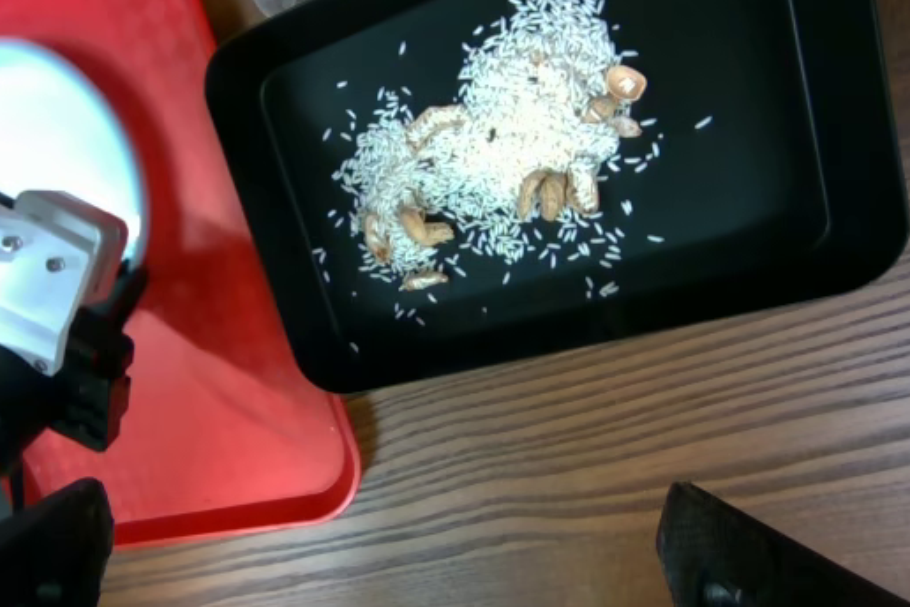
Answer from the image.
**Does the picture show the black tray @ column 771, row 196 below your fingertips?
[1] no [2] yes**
[1] no

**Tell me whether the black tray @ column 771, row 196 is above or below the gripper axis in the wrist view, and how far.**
up: 0.6 centimetres

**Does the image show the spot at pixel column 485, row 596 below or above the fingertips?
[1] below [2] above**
[1] below

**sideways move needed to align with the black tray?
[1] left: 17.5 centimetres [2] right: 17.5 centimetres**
[2] right: 17.5 centimetres

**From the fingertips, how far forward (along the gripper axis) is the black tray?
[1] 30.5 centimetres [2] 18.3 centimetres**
[2] 18.3 centimetres

